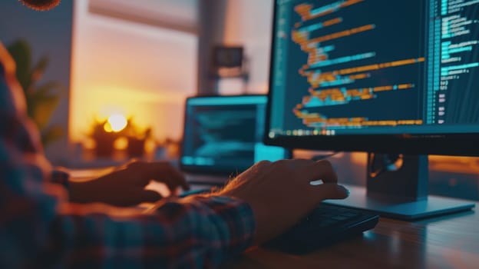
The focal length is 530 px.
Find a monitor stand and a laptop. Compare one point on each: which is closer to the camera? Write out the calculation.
Monitor stand: at (400, 190), depth ≈ 87.0 cm
Laptop: at (224, 137), depth ≈ 125.9 cm
Comparison: 87.0 < 125.9
Answer: monitor stand
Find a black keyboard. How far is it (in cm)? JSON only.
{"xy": [324, 229], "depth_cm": 61.1}
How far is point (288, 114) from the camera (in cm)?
94.1
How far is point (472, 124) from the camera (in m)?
0.703
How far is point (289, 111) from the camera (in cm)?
94.1
